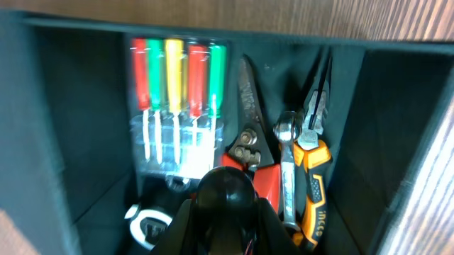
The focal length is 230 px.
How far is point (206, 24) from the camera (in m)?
0.165
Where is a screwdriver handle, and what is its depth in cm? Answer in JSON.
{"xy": [197, 50], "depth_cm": 15.9}
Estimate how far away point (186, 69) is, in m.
0.167
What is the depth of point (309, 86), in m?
0.167
